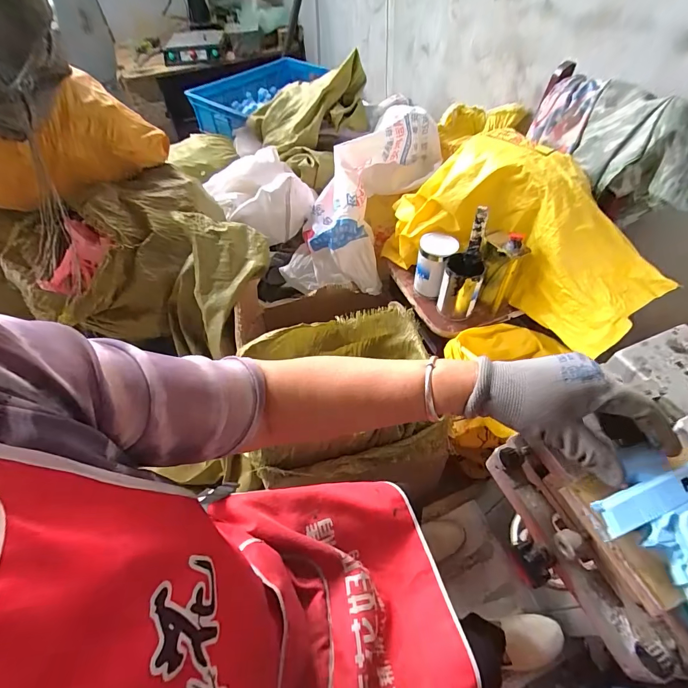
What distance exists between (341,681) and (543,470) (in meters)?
0.338

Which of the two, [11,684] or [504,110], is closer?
[11,684]

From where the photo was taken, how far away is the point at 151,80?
7.047 feet

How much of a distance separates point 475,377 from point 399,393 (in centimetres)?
6.6

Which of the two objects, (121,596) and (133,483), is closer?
(121,596)

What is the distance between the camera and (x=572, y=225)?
80.2 cm

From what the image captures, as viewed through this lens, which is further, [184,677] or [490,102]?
[490,102]

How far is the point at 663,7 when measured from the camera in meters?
0.866

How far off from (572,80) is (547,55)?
0.353 metres

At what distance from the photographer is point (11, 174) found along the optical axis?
35.56 inches

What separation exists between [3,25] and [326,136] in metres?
0.992

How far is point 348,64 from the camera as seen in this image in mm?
1408

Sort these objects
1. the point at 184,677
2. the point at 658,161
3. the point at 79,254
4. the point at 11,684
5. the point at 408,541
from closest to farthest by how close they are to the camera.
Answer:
the point at 11,684
the point at 184,677
the point at 408,541
the point at 658,161
the point at 79,254

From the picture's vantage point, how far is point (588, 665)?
33.43 inches

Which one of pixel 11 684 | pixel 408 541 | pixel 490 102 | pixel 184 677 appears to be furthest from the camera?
pixel 490 102

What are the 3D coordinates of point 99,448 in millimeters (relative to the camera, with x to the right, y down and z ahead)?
(-146, 62, 219)

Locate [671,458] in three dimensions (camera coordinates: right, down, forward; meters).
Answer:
(0.249, 0.087, 0.280)

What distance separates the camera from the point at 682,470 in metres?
0.273

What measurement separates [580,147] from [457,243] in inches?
13.31

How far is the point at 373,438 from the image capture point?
2.554 ft

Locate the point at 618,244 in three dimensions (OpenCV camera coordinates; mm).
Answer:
(594, -214, 795)

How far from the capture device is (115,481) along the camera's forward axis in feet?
0.728

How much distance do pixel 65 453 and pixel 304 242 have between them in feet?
4.017
